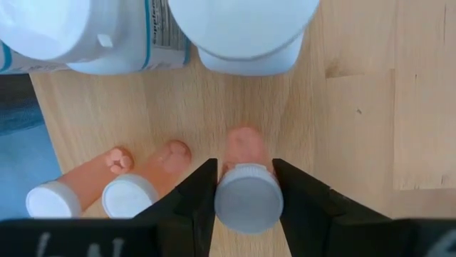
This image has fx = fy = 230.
### The white cap at pixel (249, 198) stays put; if you carried the small bottle at pixel (138, 188) there, would you move it right or left across the image?
right

### Does the white cap at pixel (249, 198) stay within the width that fits between gripper fingers opened to 4 cm? Yes or no?
yes

